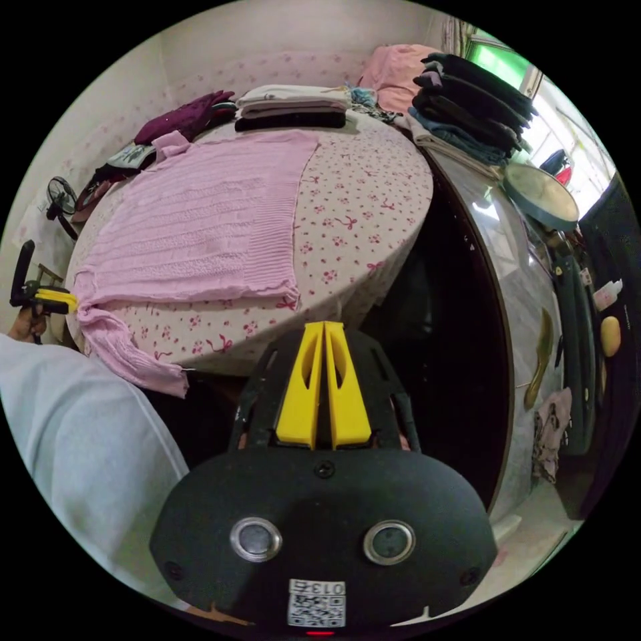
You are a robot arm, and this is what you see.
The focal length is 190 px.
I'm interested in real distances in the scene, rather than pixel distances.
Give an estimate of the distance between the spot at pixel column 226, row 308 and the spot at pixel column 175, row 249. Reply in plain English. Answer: It comes to 157 millimetres.
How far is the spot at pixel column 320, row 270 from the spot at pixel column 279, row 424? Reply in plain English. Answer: Roughly 206 millimetres.
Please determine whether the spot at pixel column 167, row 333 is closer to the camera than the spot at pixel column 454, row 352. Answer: yes
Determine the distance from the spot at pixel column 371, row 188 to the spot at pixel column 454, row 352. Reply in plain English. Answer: Around 439 millimetres, point to point.
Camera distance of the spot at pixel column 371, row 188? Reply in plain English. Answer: About 296 millimetres from the camera.
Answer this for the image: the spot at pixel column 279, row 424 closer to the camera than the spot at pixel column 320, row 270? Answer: yes
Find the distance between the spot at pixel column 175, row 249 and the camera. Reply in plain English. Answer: Close to 237 millimetres.
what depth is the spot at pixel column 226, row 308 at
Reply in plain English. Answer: About 217 millimetres.
